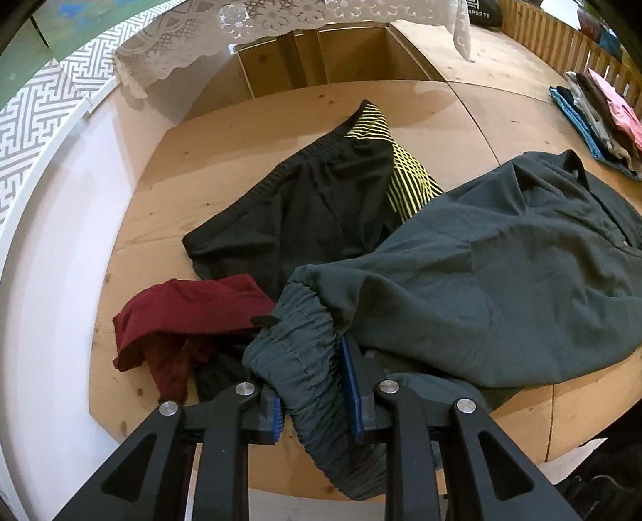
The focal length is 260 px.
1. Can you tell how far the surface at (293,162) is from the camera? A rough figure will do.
approximately 320 millimeters
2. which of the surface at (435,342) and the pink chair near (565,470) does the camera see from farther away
I don't see the pink chair anywhere in the frame.
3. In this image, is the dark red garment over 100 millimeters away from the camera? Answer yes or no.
yes
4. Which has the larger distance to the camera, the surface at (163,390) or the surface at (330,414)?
the surface at (163,390)
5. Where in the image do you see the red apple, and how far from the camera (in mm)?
I'd need a view that shows the red apple, and this one doesn't.
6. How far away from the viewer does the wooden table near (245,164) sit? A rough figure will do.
approximately 370 millimeters
